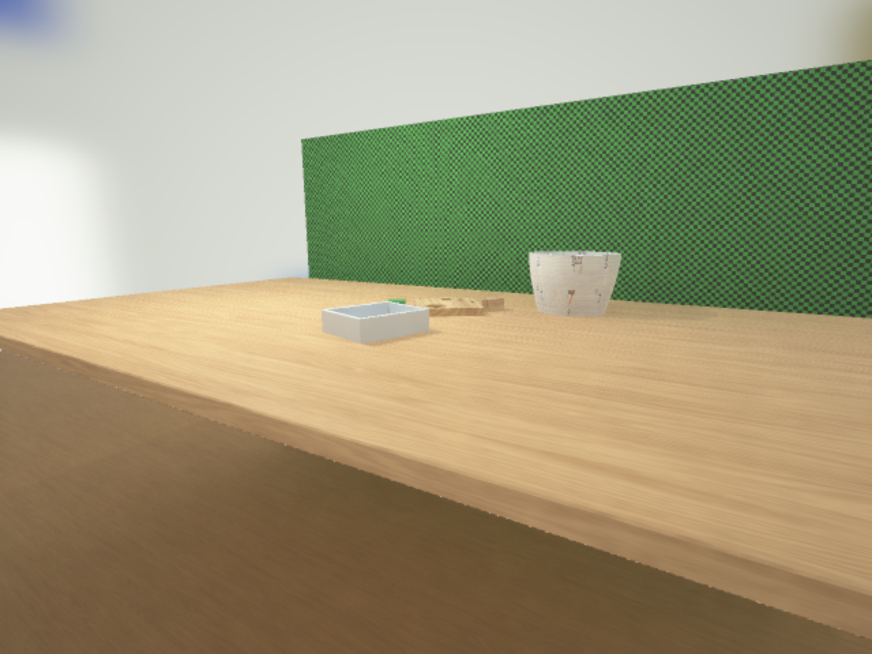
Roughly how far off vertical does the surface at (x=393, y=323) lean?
0°.
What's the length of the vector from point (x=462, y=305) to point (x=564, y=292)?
0.236 meters.
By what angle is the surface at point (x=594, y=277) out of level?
80°.
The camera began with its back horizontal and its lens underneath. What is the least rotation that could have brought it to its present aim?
78°.
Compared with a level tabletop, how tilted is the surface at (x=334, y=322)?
89°.
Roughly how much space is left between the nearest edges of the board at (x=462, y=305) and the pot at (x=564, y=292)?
0.137 meters.
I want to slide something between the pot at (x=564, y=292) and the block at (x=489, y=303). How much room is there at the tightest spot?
0.074 meters.
